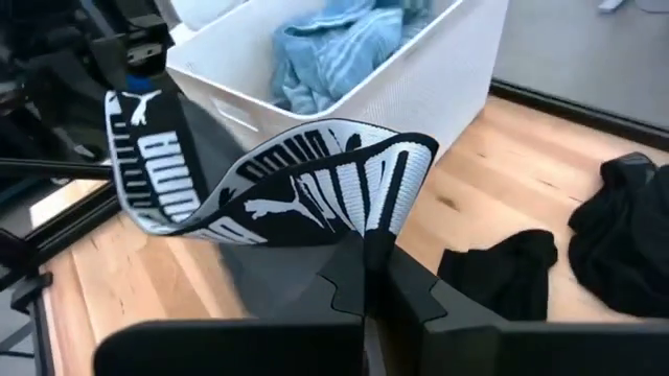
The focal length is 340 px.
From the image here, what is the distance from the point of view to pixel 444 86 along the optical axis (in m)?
0.393

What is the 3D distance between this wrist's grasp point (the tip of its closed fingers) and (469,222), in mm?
341

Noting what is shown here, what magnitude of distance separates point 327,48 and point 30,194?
2563 millimetres

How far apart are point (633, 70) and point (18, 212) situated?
3.441 metres

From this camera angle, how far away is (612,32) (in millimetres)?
1863

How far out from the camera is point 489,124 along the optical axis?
513mm

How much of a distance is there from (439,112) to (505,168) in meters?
0.127

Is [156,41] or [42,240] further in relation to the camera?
[42,240]

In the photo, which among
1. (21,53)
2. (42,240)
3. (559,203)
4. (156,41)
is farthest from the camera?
(42,240)

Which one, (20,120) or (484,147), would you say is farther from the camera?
(20,120)

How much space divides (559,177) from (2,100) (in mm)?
550

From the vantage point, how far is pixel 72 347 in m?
0.433

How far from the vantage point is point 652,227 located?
1.063ft

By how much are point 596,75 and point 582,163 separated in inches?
65.82

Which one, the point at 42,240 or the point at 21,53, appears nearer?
the point at 21,53

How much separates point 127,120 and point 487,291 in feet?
1.126

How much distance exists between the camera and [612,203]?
0.363 meters

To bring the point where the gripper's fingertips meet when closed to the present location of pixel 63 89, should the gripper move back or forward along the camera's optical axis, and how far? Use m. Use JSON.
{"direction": "forward", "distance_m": 0.132}

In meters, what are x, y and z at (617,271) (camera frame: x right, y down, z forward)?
(0.264, 0.076, 0.314)

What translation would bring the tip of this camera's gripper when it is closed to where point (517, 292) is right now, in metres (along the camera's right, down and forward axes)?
(0.163, 0.080, 0.212)

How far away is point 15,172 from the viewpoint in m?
0.468

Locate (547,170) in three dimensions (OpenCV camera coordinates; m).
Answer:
(0.274, -0.025, 0.436)

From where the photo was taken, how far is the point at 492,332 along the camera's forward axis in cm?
3.9

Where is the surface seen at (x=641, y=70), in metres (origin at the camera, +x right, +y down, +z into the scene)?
(1.476, -0.581, 1.621)

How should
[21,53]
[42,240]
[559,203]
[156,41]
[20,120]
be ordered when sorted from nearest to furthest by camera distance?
[21,53] < [156,41] < [559,203] < [42,240] < [20,120]

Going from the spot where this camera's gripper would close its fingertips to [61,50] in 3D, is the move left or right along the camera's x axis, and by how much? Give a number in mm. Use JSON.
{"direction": "left", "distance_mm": 208}

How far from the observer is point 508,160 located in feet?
1.516
